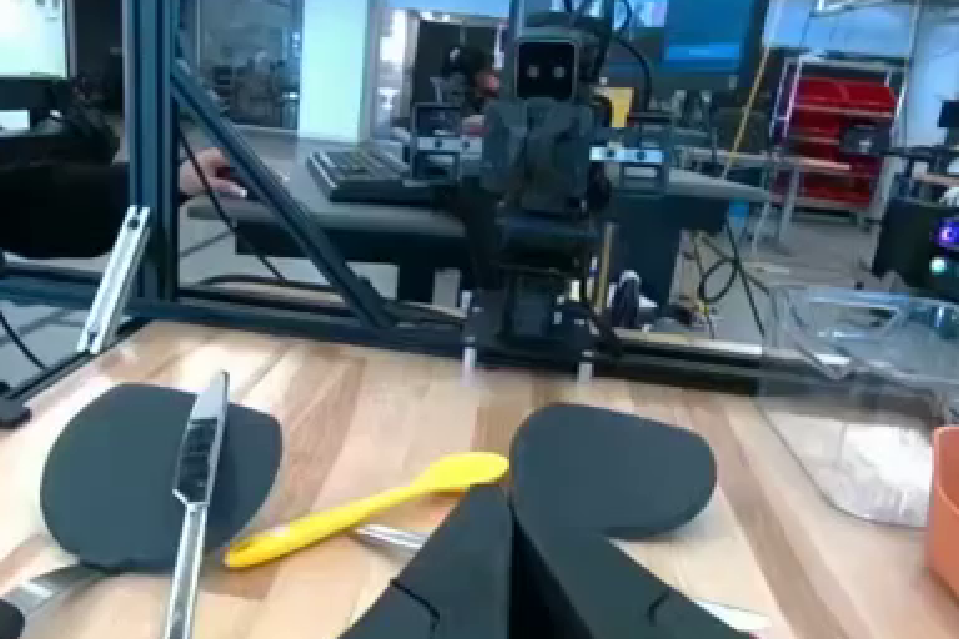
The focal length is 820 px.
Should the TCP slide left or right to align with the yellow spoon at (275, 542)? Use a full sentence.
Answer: For alignment with the yellow spoon at (275, 542), the direction of travel is left.
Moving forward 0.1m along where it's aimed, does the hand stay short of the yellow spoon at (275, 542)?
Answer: Yep
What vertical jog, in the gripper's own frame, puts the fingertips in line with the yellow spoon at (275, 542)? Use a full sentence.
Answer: The up/down offset of the yellow spoon at (275, 542) from the tool axis, in gripper coordinates, is 0.173m down.
